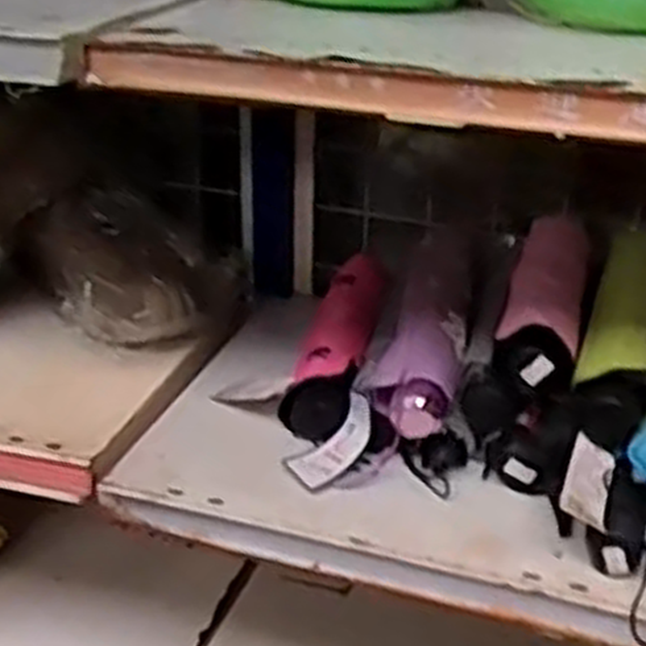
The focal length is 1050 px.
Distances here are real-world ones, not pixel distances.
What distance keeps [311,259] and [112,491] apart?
342 mm

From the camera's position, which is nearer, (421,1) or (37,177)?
(421,1)

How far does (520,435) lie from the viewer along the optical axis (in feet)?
2.409

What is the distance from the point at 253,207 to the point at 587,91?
46.8 cm

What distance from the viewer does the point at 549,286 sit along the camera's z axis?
0.772 meters

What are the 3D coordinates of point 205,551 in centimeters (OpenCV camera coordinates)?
(-12.4, 24.1, 111.9)

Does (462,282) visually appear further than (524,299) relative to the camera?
Yes

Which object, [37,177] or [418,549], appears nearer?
[418,549]

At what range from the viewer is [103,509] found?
74.0 cm

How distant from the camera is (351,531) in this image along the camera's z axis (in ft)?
2.316

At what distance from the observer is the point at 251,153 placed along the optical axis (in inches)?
37.78

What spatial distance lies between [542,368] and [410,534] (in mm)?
141

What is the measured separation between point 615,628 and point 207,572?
572 millimetres

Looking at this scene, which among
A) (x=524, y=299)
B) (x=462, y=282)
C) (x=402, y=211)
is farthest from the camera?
(x=402, y=211)

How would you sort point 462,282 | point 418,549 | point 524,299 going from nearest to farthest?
point 418,549
point 524,299
point 462,282

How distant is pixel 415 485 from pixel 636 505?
149mm

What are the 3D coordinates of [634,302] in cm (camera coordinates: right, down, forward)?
(22.7, -1.5, 75.0)

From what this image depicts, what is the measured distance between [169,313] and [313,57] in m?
0.328

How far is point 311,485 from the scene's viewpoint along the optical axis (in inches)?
28.89

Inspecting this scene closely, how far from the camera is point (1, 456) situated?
28.60 inches

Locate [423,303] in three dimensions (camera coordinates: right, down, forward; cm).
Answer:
(7.7, -1.5, 79.6)

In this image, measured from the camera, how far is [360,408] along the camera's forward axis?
766mm

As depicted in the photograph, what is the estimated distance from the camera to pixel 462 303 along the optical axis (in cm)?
81.3
